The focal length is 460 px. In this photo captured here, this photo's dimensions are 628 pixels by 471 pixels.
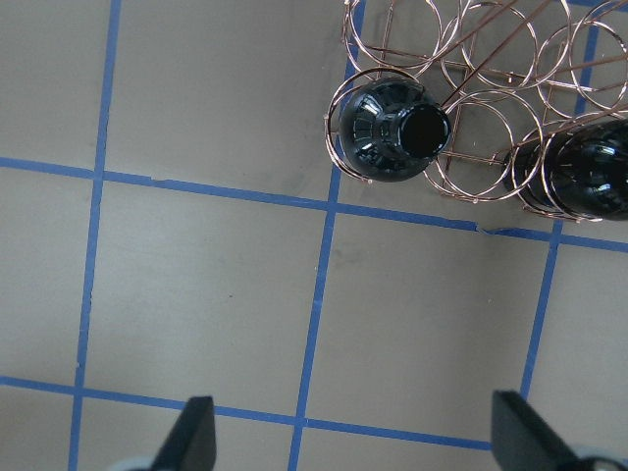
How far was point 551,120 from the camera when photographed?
18.28 inches

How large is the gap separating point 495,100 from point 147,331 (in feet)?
1.428

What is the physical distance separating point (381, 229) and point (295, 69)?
18.5cm

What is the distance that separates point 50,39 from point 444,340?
0.514 metres

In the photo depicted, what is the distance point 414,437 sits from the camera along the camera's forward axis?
50.3cm

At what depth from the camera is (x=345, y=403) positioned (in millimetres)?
499

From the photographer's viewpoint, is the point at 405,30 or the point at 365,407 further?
the point at 365,407

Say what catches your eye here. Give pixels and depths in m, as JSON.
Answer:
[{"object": "basket", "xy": [472, 59], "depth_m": 0.460}]

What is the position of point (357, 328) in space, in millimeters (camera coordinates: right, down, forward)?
(45, 99, 490)

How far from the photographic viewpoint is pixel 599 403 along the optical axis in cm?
49.8

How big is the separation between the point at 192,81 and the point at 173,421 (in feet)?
1.198

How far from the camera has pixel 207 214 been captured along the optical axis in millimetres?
479

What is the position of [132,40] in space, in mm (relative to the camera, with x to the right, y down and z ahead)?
(-185, -197, 460)

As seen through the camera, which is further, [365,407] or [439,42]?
[365,407]

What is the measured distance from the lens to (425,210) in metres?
0.476

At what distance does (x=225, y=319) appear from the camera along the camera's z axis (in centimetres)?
49.0

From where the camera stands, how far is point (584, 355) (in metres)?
0.492
